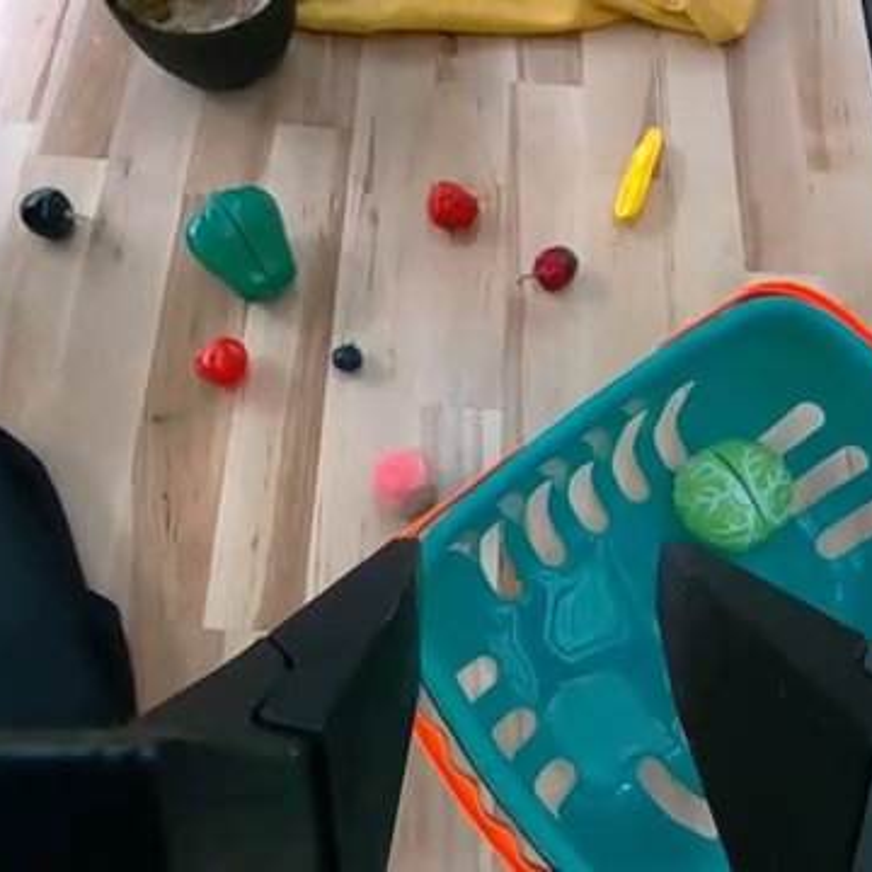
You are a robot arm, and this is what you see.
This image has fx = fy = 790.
<question>Does the pale green leafy ball come before or after the image centre in a right-to-left scan?</question>
<answer>Before.</answer>
<question>If the arm slides the pale green leafy ball to the left in the image, does that move it away from or toward the green toy pepper at pixel (238,238)?</question>
<answer>Toward.</answer>
<question>After turning the picture upside down, would the green toy pepper at pixel (238,238) end up nearer the top edge than the pale green leafy ball?</question>
<answer>No.</answer>
<question>In image coordinates where y increases downward, which object has the smaller y value: the green toy pepper at pixel (238,238) or the pale green leafy ball?</question>
<answer>The green toy pepper.</answer>
